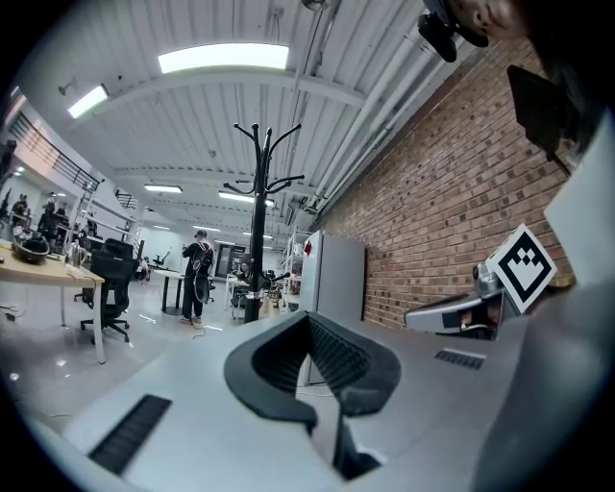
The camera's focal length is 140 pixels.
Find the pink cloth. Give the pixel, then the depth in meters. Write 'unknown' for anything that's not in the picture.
unknown
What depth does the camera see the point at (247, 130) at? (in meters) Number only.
1.67
